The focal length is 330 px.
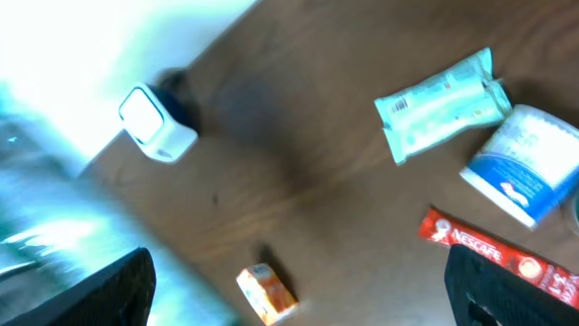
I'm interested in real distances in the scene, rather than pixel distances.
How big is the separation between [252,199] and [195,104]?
225 millimetres

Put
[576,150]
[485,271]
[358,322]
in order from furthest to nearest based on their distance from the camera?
1. [358,322]
2. [576,150]
3. [485,271]

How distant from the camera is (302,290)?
45.2cm

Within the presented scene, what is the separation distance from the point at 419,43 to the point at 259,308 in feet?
1.281

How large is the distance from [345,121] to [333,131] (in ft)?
0.070

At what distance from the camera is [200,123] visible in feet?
1.961

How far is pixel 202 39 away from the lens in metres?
0.594

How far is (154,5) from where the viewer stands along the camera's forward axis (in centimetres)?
49.8

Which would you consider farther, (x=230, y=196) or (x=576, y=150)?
(x=230, y=196)

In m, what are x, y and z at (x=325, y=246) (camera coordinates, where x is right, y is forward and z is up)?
(0.048, 0.440, -0.111)

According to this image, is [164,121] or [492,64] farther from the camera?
[164,121]

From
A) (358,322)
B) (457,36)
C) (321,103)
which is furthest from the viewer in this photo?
(321,103)

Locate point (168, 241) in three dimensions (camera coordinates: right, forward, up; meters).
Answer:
(-0.221, 0.606, -0.143)

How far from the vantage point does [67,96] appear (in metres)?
0.590

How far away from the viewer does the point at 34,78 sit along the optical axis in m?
0.531

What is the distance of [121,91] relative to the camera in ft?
2.072

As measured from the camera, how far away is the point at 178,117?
1.872 feet

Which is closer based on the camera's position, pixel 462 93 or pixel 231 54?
pixel 462 93

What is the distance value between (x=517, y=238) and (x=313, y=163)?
25.1 cm

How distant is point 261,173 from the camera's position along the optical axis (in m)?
0.511

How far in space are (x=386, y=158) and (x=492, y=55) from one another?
16.4cm

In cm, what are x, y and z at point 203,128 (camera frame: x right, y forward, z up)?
(-15.4, 59.3, 6.3)

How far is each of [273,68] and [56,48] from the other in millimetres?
334
